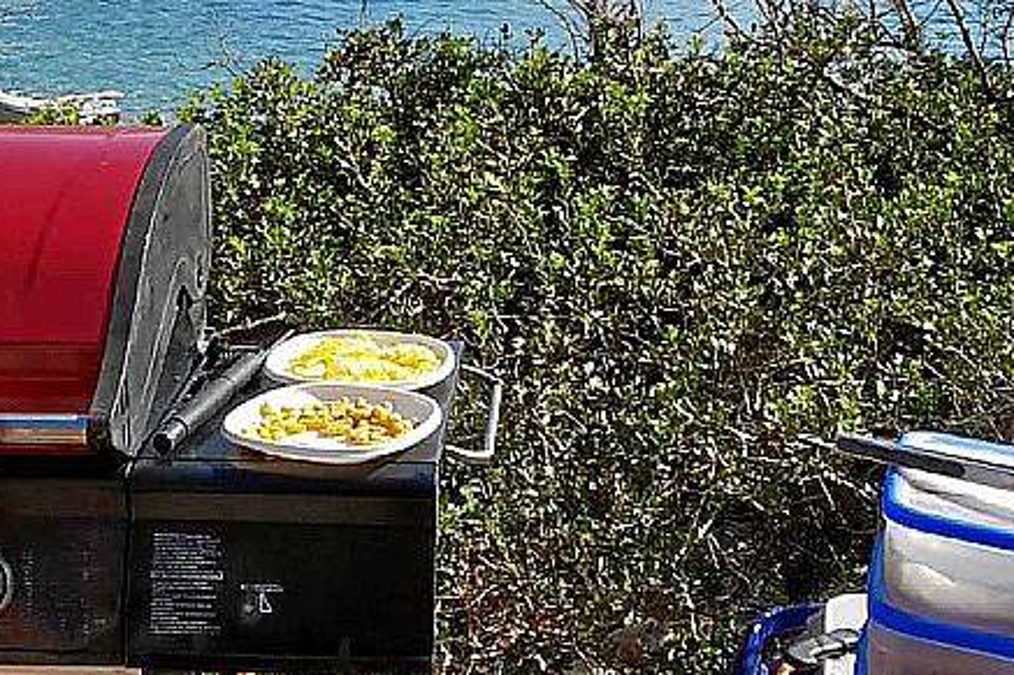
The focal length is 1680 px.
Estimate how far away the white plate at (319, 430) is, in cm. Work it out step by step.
Endpoints: (222, 425), (442, 424)
True span: about 31.9 cm
Span in the image = sqrt((442 - 222)^2 + (425 - 424)^2) = 220 px
Depth = focal length * true span / span in the image = 1680 * 31.9 / 220 = 243.6 cm
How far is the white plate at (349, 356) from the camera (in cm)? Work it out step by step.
Endpoints: (266, 355), (456, 365)
True span: about 31.1 cm
Span in the image = sqrt((456 - 266)^2 + (365 - 355)^2) = 190 px
Depth = focal length * true span / span in the image = 1680 * 31.1 / 190 = 275.0 cm
